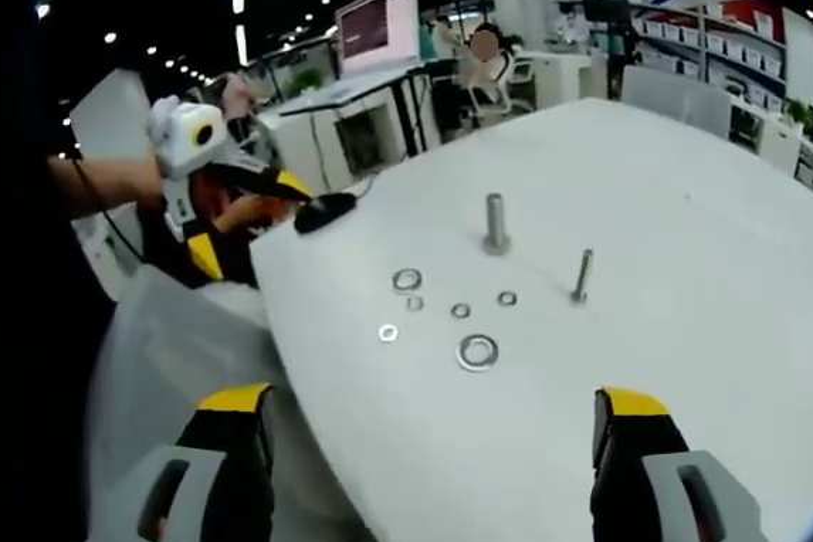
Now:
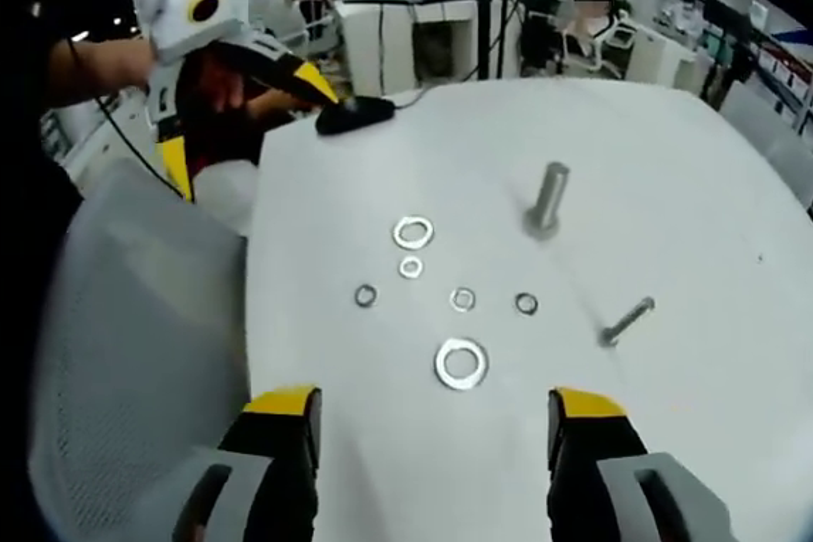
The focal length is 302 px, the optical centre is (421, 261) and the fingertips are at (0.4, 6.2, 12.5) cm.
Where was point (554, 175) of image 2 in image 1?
[492, 202]
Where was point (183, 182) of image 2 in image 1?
[217, 269]
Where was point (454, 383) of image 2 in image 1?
[476, 368]
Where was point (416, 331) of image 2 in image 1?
[434, 344]
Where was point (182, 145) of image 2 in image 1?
[208, 240]
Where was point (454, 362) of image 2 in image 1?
[471, 353]
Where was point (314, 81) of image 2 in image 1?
[293, 184]
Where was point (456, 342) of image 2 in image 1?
[467, 340]
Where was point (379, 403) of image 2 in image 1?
[426, 402]
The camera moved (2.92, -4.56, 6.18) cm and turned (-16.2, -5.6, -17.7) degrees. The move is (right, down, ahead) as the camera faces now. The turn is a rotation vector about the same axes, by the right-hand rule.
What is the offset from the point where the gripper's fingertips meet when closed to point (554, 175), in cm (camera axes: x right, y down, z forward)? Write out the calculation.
Same point in image 1: (492, 202)
Lens distortion: too large to triangulate
Estimated depth: about 19.4 cm
Right of the camera: about 9.4 cm
Down from the camera: about -6.2 cm
From the fingertips = (right, down, depth) - fingertips = (9.4, -6.2, 19.4) - (0.4, 6.2, 12.5) = (9.0, -12.4, 6.9) cm
Between the fingers? no
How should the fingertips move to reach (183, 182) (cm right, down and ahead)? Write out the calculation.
Same point in image 1: (217, 269)
Lens distortion: too large to triangulate
Estimated depth: about 15.1 cm
Right of the camera: about -16.0 cm
Down from the camera: about -5.4 cm
From the fingertips = (right, down, depth) - fingertips = (-16.0, -5.4, 15.1) - (0.4, 6.2, 12.5) = (-16.4, -11.6, 2.6) cm
Between the fingers? no
